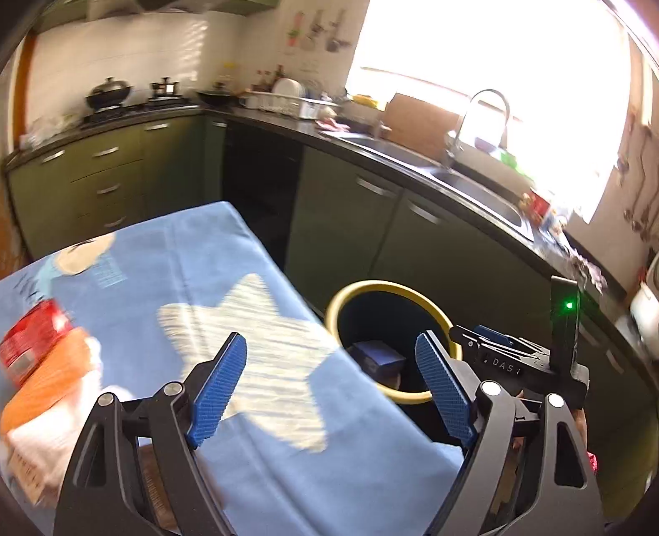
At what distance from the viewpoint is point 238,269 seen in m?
0.34

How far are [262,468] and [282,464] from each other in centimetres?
1.8

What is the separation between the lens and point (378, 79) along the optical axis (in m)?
1.12

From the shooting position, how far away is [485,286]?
0.62m

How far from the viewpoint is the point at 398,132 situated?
1084mm

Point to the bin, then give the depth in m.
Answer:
(351,292), 0.433 m

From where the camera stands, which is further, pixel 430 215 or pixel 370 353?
pixel 430 215

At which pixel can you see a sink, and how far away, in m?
[492, 201], 0.858 m

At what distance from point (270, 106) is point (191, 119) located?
48.5 centimetres

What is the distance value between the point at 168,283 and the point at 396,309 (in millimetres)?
397

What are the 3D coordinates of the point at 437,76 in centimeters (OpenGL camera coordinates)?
(54.5, 96.7, -93.5)

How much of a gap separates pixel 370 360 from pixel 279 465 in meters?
0.30

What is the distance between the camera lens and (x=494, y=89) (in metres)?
0.64

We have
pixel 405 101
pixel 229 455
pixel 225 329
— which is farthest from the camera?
pixel 405 101

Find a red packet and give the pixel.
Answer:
[28,342]

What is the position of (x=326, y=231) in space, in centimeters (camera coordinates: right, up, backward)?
(-1.2, 13.8, -95.4)

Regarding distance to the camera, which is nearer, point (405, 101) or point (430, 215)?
point (430, 215)

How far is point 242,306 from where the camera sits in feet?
0.97

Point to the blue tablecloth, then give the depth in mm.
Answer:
(172, 255), 327 mm

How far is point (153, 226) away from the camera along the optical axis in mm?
335

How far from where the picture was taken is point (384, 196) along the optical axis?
2.434ft
